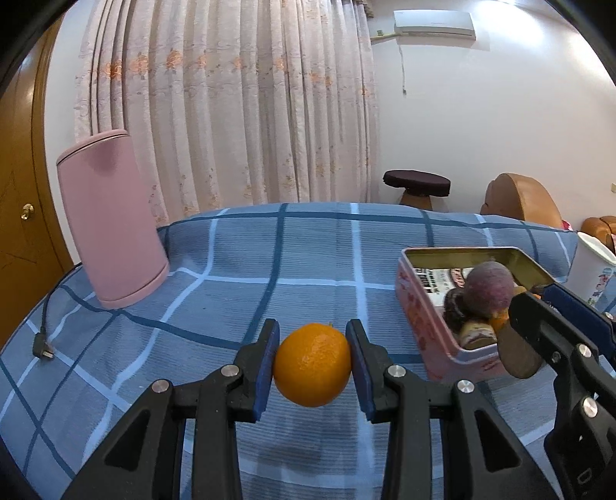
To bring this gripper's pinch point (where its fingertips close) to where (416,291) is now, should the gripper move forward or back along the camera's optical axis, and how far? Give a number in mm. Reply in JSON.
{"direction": "forward", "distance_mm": 68}

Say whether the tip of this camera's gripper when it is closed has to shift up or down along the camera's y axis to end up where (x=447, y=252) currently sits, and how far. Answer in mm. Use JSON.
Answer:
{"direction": "up", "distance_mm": 51}

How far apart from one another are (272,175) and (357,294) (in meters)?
1.21

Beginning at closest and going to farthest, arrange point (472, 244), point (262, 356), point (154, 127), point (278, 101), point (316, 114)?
point (262, 356)
point (472, 244)
point (154, 127)
point (278, 101)
point (316, 114)

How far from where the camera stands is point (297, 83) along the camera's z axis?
44.46 inches

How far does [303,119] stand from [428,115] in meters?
1.46

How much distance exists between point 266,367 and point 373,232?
260 millimetres

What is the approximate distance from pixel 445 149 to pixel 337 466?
102.17 inches

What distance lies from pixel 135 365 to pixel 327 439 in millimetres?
187

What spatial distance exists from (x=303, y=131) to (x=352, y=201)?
3.151 feet

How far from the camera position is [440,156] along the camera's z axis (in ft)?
6.47

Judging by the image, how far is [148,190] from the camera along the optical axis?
0.75 m

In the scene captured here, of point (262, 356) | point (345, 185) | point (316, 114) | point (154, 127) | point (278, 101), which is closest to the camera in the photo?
point (262, 356)

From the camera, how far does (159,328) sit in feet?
0.70

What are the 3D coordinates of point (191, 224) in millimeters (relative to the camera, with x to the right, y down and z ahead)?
(-191, -66, 346)

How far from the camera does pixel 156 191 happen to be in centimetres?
76.8

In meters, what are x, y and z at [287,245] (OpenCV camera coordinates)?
(-0.031, -0.027, 0.318)

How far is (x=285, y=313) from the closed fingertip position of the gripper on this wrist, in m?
0.11

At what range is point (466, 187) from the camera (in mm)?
1962

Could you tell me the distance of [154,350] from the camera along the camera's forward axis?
19.0 centimetres

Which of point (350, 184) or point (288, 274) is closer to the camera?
point (288, 274)

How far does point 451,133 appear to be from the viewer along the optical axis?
5.846 feet

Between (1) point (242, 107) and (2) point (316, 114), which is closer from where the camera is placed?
(1) point (242, 107)

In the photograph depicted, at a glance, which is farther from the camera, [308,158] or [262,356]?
[308,158]

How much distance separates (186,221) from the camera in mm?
352

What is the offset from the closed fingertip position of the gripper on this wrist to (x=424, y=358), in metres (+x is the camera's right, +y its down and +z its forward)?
(0.097, 0.044, 0.041)

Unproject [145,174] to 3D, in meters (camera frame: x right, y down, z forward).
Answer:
(-0.642, -0.353, 0.713)
